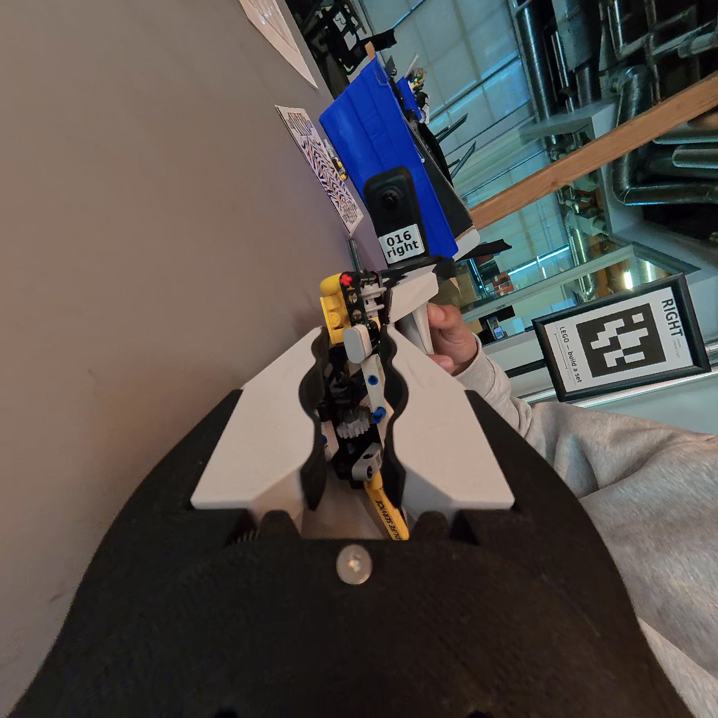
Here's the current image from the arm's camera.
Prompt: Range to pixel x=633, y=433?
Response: About 343 millimeters.

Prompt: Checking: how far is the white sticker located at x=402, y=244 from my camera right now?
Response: About 298 millimeters.

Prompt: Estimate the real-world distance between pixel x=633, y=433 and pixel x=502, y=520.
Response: About 404 millimeters.

